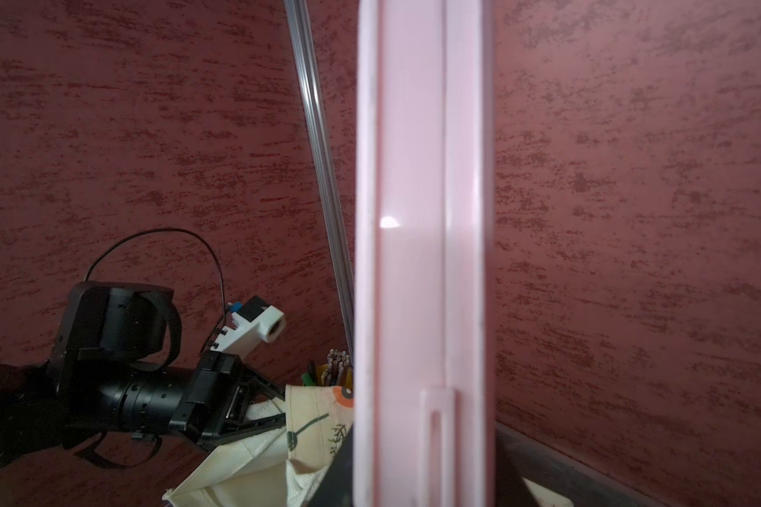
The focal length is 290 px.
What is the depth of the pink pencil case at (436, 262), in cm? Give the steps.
True size ≈ 2.6 cm
Edges: (354, 262), (490, 262)
Size in the image = 490 − 354 = 136 px
Distance from the camera = focal length × true size / size in the image = 290 × 2.6 / 136 = 5.5 cm
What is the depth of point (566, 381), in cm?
48.2
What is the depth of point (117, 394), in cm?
26.5
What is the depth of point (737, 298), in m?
0.322
